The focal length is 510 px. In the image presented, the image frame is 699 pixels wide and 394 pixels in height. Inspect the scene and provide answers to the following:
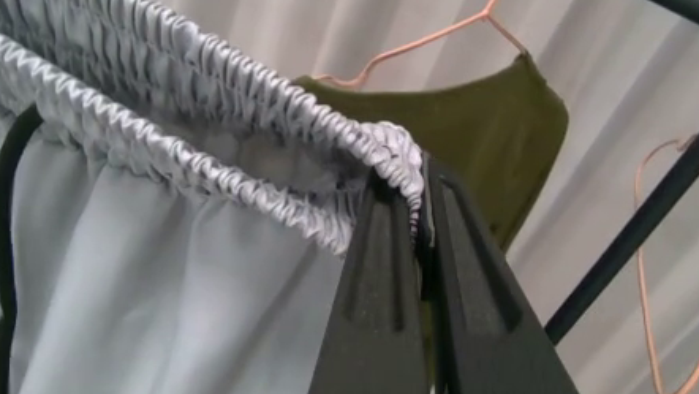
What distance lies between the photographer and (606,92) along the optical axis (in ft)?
3.471

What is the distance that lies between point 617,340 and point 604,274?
940 mm

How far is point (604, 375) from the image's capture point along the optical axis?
4.369 ft

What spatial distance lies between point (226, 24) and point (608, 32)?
0.921 m

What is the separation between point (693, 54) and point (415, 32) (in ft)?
1.880

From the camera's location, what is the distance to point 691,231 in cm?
111.3

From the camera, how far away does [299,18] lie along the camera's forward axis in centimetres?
128.6

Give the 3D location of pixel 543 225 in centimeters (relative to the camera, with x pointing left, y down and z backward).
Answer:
(-46.1, 6.6, -120.5)

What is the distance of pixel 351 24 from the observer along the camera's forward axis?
1236 mm

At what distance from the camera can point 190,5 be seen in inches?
52.44

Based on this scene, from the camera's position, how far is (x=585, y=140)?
3.616 ft

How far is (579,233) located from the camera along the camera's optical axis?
3.902 ft

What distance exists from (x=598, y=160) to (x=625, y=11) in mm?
310

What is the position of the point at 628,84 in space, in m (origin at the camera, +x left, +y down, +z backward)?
(-0.583, -0.234, -1.044)

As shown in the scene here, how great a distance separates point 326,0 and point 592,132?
2.249 ft

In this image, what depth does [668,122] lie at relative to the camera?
41.52 inches

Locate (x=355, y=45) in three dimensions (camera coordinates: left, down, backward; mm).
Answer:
(-18, -370, -1253)
